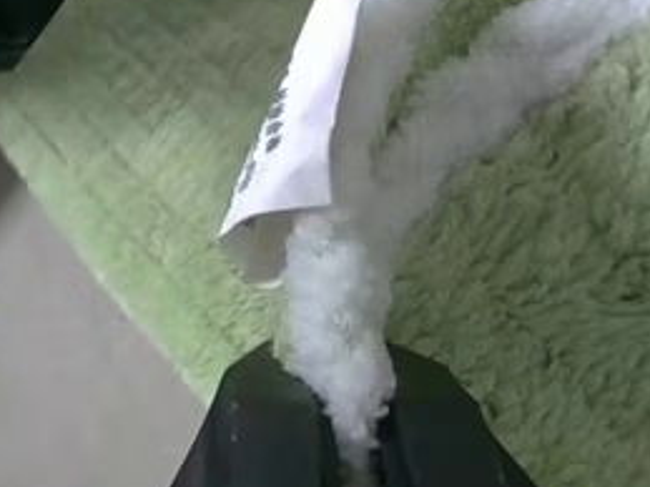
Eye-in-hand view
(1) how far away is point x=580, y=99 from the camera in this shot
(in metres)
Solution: 0.108 metres.
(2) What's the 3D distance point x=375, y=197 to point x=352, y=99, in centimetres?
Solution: 1.1 centimetres.
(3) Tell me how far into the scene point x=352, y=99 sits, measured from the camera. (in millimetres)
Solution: 94 millimetres.
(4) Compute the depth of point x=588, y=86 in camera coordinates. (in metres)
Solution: 0.108 metres.
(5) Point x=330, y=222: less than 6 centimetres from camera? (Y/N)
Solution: N.
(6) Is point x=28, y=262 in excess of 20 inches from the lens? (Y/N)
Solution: N.
